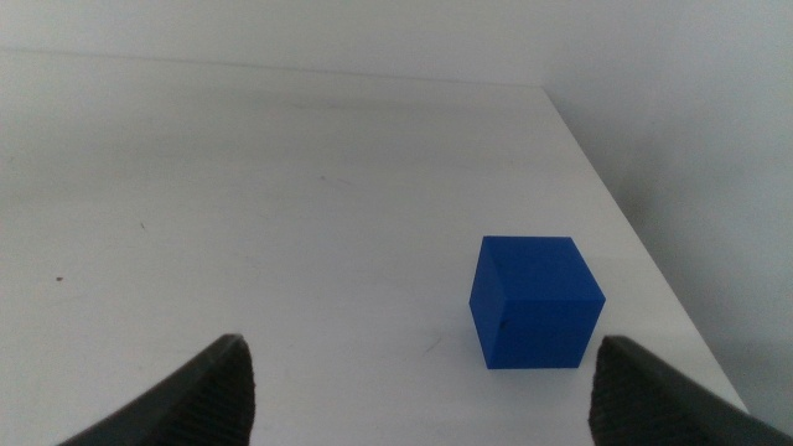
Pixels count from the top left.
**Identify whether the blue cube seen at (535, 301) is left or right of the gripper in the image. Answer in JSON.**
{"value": "right"}

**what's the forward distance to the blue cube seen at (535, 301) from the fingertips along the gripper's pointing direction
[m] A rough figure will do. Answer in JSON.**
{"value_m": 0.14}

